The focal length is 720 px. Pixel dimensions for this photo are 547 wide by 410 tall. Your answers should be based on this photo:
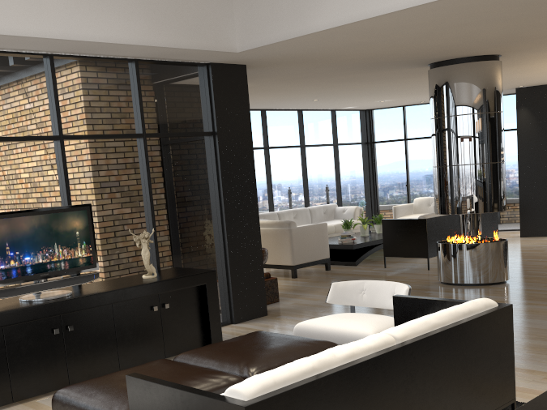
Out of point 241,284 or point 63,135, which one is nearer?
point 63,135

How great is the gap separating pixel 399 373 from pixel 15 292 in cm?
350

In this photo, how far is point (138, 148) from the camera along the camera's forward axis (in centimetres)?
698

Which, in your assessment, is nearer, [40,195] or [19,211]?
[19,211]

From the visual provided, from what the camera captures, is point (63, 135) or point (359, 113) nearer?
point (63, 135)

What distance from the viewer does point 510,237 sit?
43.9 ft

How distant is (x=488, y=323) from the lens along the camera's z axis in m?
3.79

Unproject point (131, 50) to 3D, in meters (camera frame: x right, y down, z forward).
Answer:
(-1.24, -1.34, 6.49)

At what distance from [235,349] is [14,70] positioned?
3.23 m

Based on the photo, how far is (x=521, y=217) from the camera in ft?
43.5

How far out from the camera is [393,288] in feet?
17.9

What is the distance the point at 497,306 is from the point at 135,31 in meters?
3.90

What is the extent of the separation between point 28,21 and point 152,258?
2480 mm

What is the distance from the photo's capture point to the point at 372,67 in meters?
8.85

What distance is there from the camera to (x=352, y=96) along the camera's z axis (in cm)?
1227

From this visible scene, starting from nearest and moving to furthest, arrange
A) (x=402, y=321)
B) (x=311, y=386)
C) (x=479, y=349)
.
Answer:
(x=311, y=386) < (x=479, y=349) < (x=402, y=321)

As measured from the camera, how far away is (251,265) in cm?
781

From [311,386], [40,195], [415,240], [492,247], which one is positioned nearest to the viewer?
[311,386]

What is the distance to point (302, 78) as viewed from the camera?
936 centimetres

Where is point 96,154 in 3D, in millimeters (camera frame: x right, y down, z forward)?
(-1619, -454, 6666)

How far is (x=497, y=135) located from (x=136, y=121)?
4.29 m

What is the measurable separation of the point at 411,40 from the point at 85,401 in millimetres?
4829

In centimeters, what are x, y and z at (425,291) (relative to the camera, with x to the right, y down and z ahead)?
(186, 105, 863)
